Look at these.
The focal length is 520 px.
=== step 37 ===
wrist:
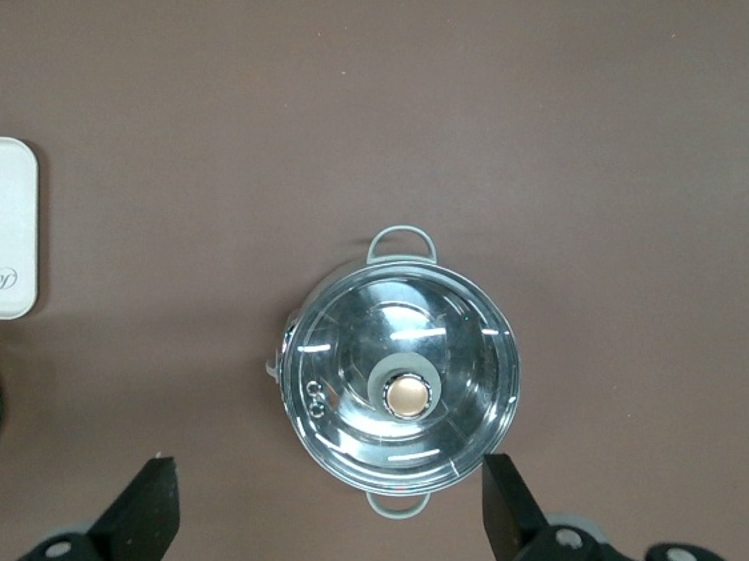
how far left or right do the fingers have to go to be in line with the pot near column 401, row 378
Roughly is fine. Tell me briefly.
Best guess: 5 cm to the right.
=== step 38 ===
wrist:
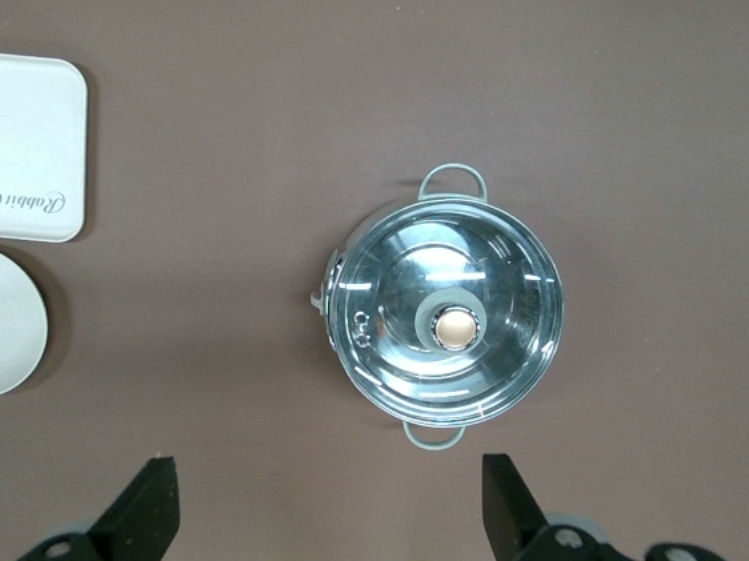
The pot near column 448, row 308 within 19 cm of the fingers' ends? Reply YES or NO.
NO
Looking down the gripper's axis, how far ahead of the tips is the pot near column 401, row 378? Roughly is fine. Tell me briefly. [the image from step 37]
30 cm forward.
